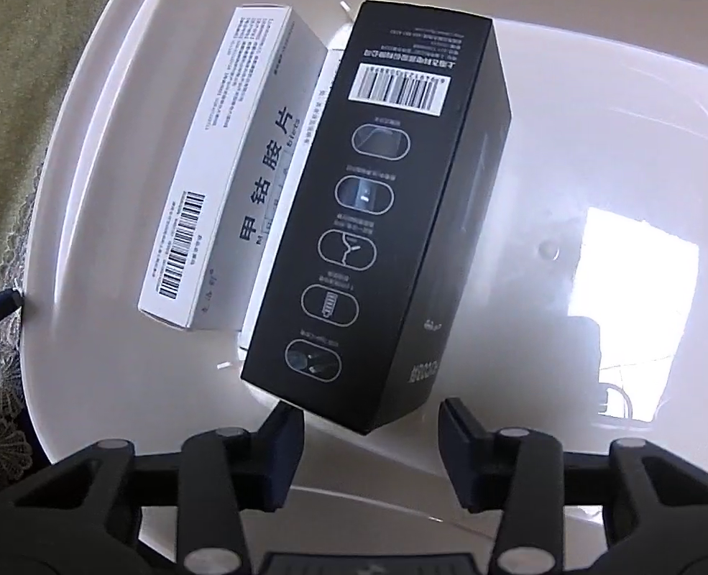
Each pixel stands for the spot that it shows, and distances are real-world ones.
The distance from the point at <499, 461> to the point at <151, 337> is 14.6cm.
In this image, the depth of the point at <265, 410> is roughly 23.4cm.
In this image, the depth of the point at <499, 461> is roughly 9.4cm.
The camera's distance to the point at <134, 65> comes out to 15.9cm.
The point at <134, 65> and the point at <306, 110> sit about 7.0cm from each other.
